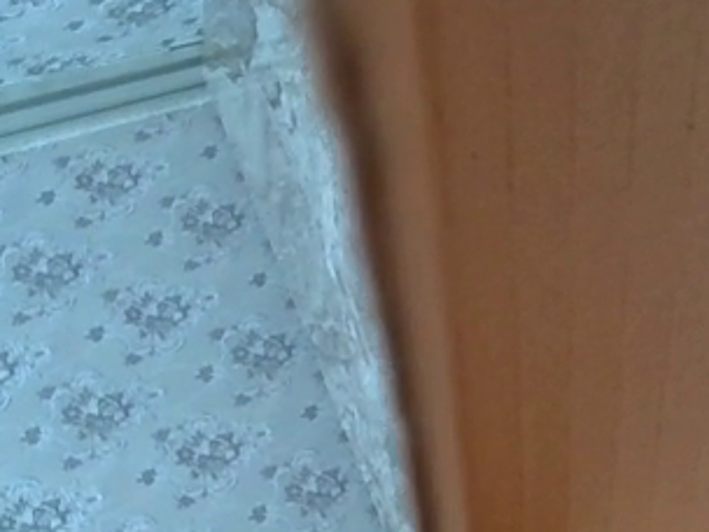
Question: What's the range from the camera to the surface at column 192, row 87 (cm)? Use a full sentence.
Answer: The estimated depth of the surface at column 192, row 87 from the camera is 76.4 centimetres.

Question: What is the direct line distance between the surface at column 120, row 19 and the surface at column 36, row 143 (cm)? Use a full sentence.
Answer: The 3D distance between the surface at column 120, row 19 and the surface at column 36, row 143 comes to 13.0 centimetres.

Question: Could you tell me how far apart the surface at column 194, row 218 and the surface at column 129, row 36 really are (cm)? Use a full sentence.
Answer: The distance of the surface at column 194, row 218 from the surface at column 129, row 36 is about 14.4 centimetres.

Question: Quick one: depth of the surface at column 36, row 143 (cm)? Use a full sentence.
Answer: The depth of the surface at column 36, row 143 is 74.9 centimetres.

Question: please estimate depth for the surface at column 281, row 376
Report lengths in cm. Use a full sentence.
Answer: The camera is separated from the surface at column 281, row 376 by 72.6 centimetres.

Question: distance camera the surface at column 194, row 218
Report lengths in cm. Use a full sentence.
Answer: The camera is separated from the surface at column 194, row 218 by 75.2 centimetres.

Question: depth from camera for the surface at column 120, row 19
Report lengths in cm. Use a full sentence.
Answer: Looking through the camera, the surface at column 120, row 19 is about 68.4 centimetres away.

